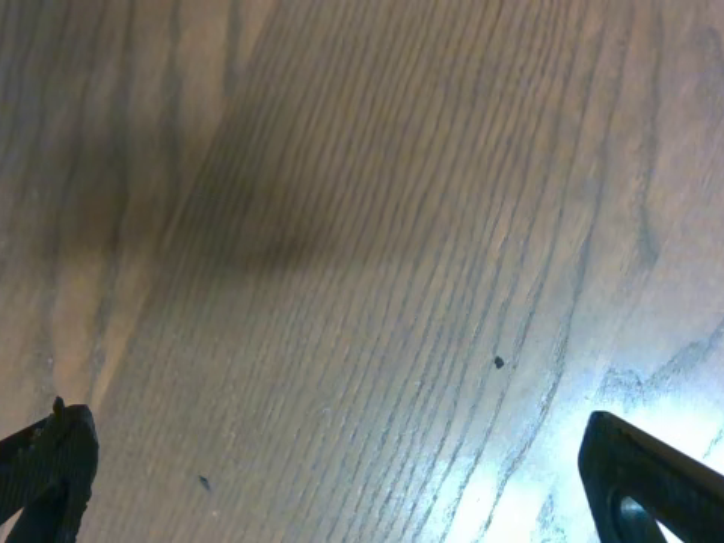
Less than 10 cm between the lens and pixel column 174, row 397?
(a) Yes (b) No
b
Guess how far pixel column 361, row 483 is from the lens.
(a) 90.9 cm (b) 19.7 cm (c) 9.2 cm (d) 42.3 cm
b
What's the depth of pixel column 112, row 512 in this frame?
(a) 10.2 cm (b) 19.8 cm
b
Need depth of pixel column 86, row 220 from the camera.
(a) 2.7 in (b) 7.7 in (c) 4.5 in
b
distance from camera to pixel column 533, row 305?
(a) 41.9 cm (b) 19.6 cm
b
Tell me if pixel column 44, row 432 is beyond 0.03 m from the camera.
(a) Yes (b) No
a
